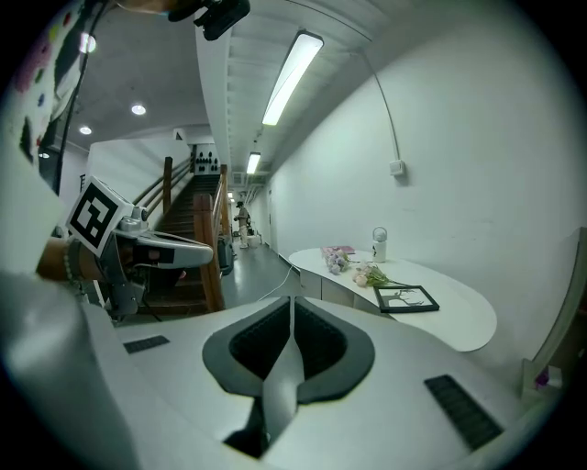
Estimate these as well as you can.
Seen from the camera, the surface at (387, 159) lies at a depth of 77.5cm.
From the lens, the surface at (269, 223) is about 436.6cm away.
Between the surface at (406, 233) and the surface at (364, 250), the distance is 37.7cm.
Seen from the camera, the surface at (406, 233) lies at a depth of 71.9cm.
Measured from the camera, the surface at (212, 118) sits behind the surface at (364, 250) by 30.0cm.
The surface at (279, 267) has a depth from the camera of 288.1cm.
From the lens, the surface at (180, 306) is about 117.7cm away.
